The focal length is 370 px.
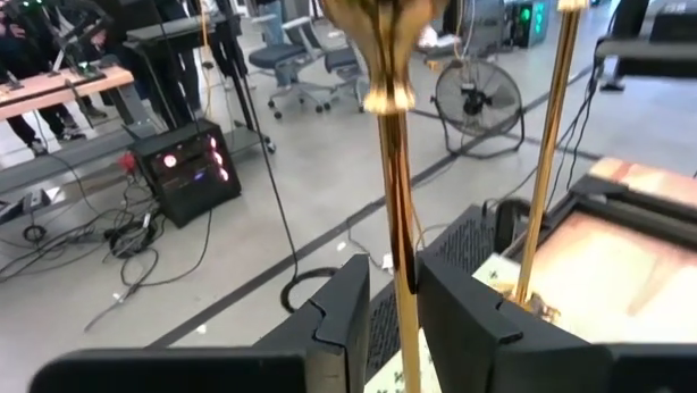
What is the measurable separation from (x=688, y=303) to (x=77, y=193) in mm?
2835

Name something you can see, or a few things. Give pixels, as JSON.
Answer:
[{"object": "held candlestick", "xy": [388, 164]}]

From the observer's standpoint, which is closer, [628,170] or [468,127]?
[628,170]

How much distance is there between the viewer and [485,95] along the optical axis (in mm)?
2198

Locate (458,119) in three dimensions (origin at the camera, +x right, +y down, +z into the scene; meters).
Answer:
(0.712, -0.497, 2.376)

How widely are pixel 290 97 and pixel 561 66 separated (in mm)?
3724

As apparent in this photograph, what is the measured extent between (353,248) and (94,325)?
1.225m

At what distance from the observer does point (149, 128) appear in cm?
217.1

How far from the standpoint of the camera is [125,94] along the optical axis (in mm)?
2109

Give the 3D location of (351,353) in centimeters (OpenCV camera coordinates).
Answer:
(0.1, 2.8, 6.4)

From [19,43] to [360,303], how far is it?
11.972 feet

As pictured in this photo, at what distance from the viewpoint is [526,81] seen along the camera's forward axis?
3.236 meters

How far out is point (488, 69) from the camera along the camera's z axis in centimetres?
212.9

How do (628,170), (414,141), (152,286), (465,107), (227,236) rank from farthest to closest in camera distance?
(414,141), (465,107), (227,236), (152,286), (628,170)

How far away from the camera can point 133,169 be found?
223.9 centimetres

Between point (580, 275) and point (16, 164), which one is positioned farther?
point (16, 164)

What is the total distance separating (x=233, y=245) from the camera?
1978 millimetres

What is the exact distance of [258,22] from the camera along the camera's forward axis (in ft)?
10.884
